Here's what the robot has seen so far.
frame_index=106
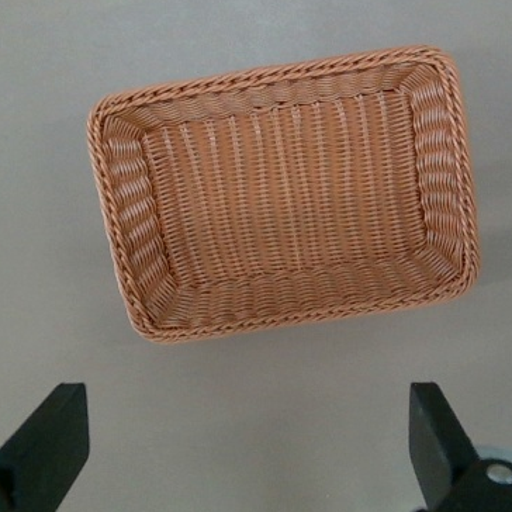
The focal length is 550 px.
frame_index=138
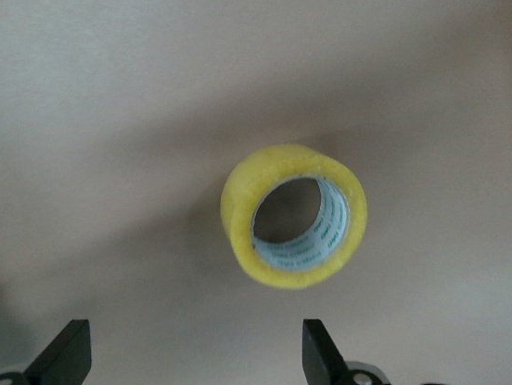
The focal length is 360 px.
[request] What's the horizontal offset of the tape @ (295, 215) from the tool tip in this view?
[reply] Right by 7.8 centimeters
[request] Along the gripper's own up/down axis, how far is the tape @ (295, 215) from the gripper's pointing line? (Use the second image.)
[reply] Up by 2.6 centimeters
